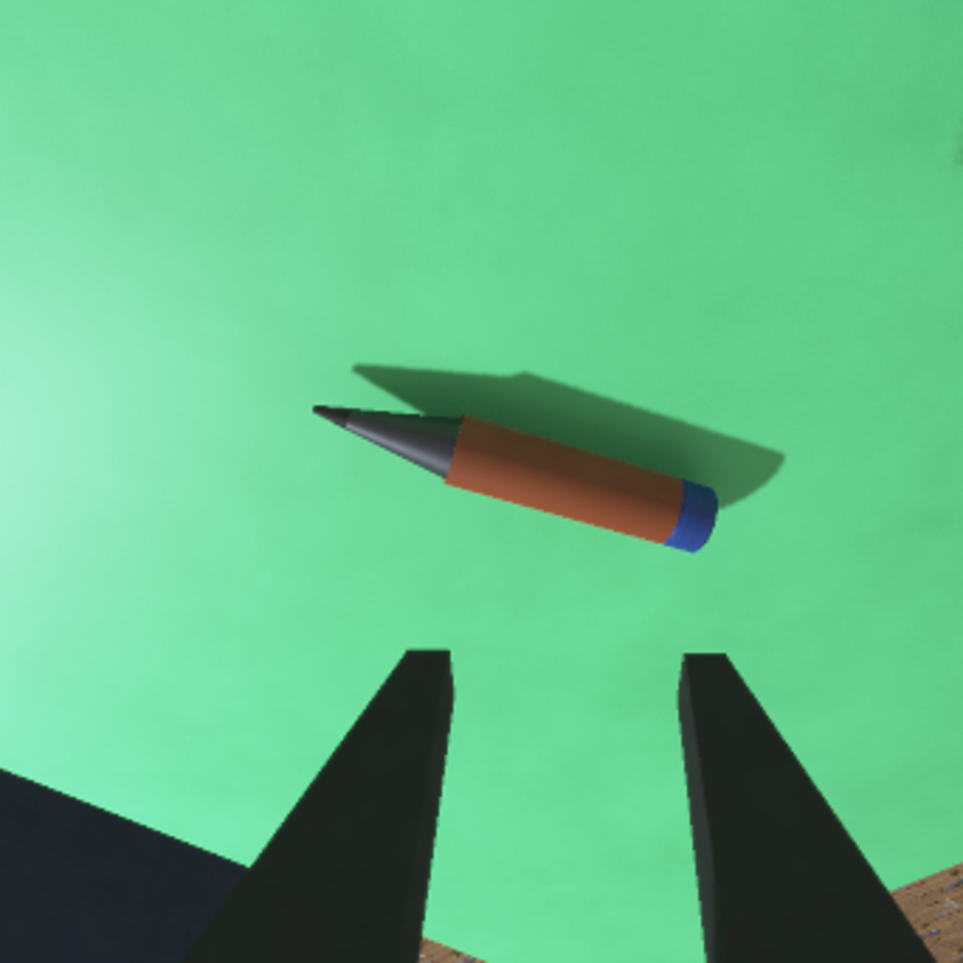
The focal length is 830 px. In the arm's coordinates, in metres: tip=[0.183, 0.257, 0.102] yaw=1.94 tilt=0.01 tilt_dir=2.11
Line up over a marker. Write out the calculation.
Marker: at (542, 474)
Going straight down, the gripper lands at: (564, 407)
Gap right in the picture ≈ -0.005 m
Gap up in the picture ≈ -0.009 m
Picture right, in the arm's axes = (cos(yaw), sin(yaw)) = (cos(1.94), sin(1.94)) = (-0.361, 0.933)
Picture up, in the arm's axes = (-sin(yaw), cos(yaw)) = (-0.933, -0.361)
Move = gap right * picture right + gap up * picture up = -0.005 * (-0.361, 0.933) + (-0.009) * (-0.933, -0.361) = (0.010, -0.001) m
New position = tip + move = (0.183, 0.257) + (0.010, -0.001) = (0.193, 0.256) m
Length of the move = sqrt(0.010^2 + (-0.001)^2) = 0.010 m
Already lined up (within 0.02 m)? 0.010 < 0.02, so yes
